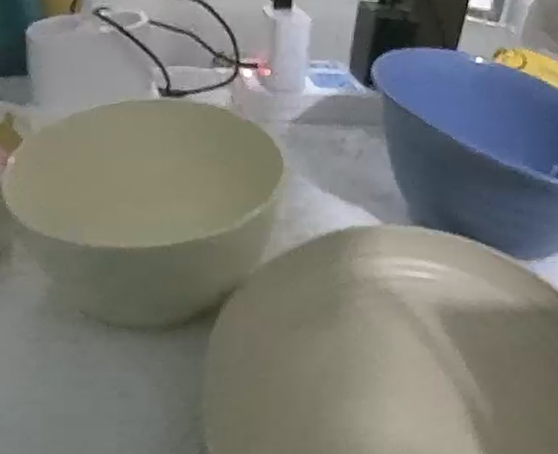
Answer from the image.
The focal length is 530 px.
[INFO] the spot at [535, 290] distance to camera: 240 millimeters
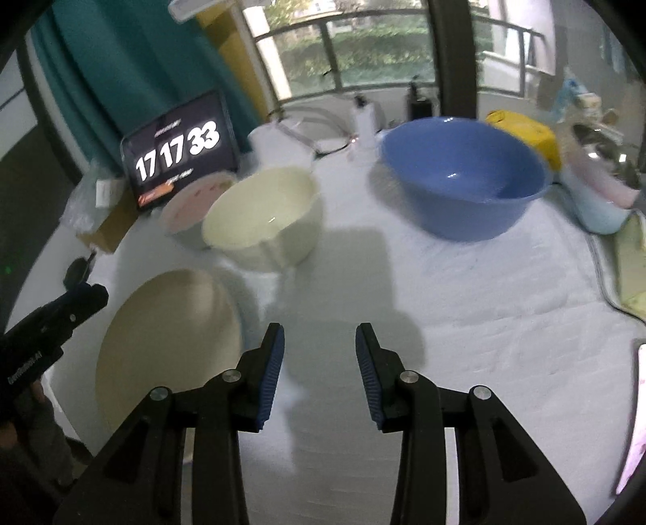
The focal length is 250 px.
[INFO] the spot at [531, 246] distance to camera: 186 millimeters
